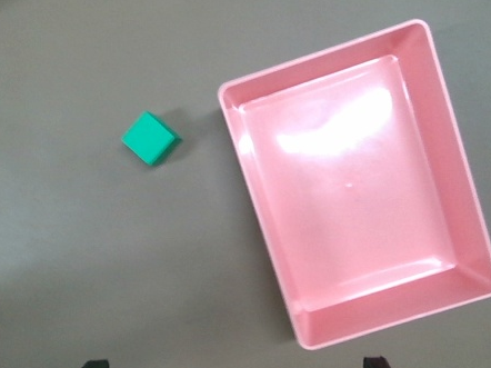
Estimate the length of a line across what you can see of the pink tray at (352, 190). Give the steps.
Real size ≈ 32.4 cm
Edge pixels: (319, 51), (406, 321)
Size in the image = √((406 − 319)² + (321 − 51)²) = 284 px
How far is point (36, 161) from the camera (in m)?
0.59
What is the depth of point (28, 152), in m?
0.59
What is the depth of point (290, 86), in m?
0.56
